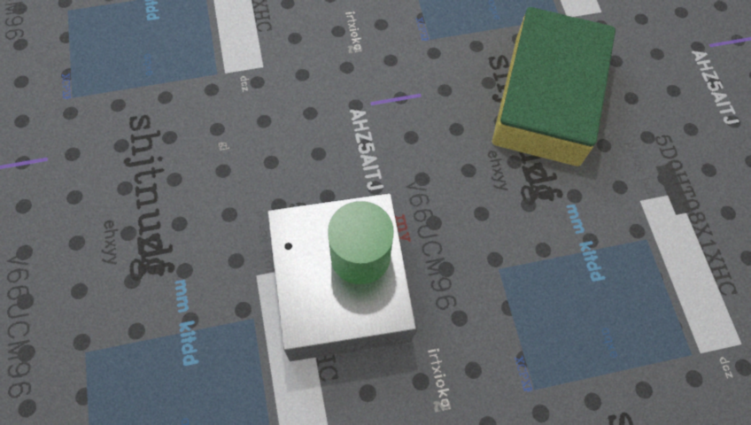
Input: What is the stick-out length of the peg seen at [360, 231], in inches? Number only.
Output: 1.6
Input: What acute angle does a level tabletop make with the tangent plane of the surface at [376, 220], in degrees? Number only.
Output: 0
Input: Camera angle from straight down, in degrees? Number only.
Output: 23
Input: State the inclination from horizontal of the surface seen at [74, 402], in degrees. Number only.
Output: 0
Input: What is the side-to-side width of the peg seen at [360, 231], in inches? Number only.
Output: 1.5
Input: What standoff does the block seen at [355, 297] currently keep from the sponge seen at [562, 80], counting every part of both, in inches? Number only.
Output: 3.8
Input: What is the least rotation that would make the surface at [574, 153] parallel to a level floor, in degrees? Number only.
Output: 90
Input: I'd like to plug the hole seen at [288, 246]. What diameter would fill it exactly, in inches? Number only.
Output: 0.2
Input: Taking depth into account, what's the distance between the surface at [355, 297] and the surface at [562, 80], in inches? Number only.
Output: 8.6
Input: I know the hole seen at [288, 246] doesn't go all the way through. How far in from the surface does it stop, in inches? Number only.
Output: 0.3
